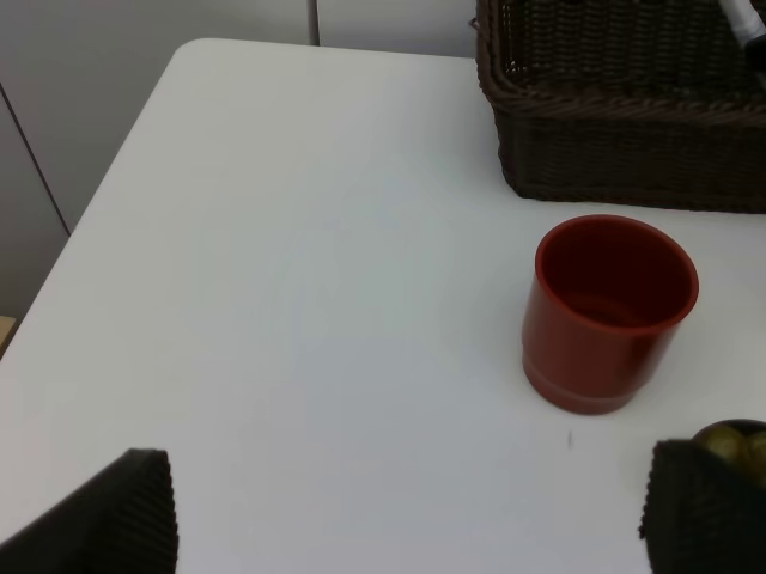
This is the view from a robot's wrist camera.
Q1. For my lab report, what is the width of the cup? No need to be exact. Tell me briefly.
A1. I'd put it at 7cm.

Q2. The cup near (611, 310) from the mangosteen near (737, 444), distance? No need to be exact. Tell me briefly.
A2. About 11cm apart.

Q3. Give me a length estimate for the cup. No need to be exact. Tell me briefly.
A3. About 11cm, I think.

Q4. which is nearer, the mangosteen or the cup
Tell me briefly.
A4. Going with the mangosteen.

